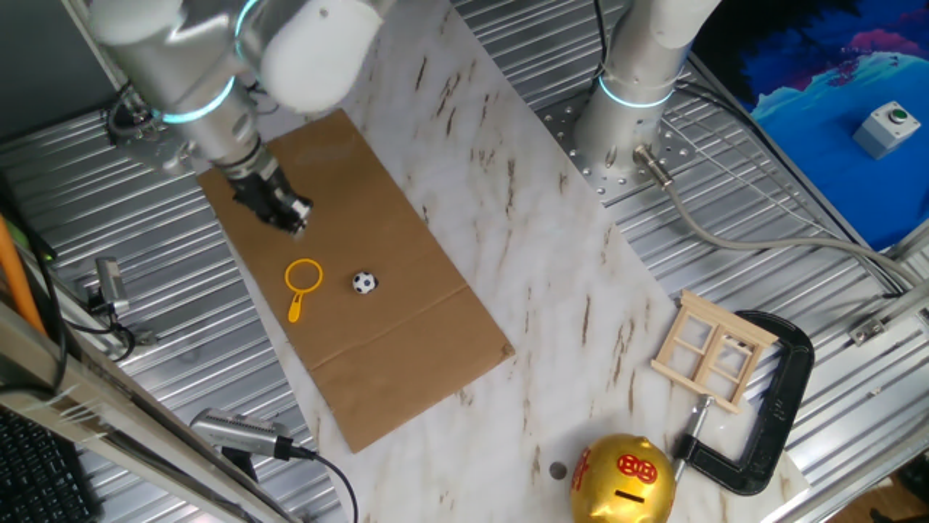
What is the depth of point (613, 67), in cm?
104.3
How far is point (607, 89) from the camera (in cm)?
108.3
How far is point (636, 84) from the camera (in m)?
1.04
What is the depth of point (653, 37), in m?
0.95
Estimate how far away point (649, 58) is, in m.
0.99
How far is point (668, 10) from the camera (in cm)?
89.2
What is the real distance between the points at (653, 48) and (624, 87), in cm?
9.3
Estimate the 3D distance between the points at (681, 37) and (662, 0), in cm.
9.3
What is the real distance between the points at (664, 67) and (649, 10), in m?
0.12
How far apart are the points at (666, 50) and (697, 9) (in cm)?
7.5
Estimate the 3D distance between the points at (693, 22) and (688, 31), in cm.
1.7
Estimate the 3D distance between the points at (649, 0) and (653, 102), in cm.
20.9
